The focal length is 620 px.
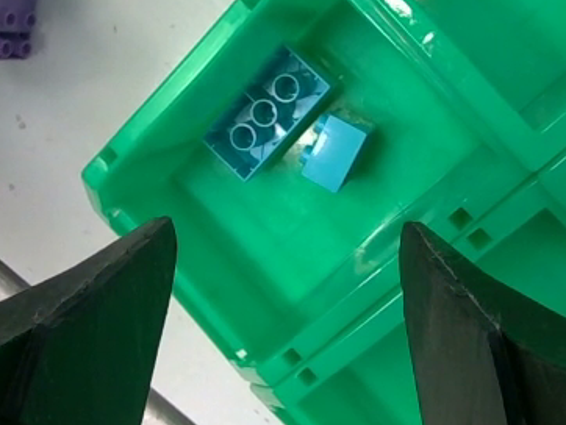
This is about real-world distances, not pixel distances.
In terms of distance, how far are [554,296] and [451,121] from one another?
0.096 metres

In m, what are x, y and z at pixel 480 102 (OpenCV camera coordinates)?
(0.066, -0.037, 0.201)

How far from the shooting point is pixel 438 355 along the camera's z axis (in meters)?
0.103

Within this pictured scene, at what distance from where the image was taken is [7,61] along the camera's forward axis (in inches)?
13.92

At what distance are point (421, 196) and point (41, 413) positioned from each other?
9.34 inches

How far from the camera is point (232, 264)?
32.9 centimetres

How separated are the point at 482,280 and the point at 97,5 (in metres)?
0.289

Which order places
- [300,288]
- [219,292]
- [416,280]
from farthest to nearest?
[300,288] > [219,292] > [416,280]

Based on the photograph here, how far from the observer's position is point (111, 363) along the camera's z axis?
0.356ft

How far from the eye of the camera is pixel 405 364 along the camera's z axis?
0.321 meters

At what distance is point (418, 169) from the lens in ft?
0.968

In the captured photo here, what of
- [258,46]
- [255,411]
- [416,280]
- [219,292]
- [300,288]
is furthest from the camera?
[255,411]

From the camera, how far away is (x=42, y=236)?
37.4 cm

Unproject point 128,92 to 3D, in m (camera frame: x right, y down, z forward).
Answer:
(-0.084, -0.066, 0.335)

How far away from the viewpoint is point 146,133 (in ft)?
0.819

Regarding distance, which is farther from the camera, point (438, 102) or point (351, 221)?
point (351, 221)

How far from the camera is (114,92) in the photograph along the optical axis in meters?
0.337

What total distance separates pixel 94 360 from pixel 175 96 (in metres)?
0.157

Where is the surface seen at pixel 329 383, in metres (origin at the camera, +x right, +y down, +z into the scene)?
(0.024, 0.086, 0.317)

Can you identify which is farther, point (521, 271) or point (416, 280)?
point (521, 271)

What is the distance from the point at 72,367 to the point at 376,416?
0.858 ft

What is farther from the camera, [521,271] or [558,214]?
[521,271]

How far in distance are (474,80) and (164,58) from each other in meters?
0.181
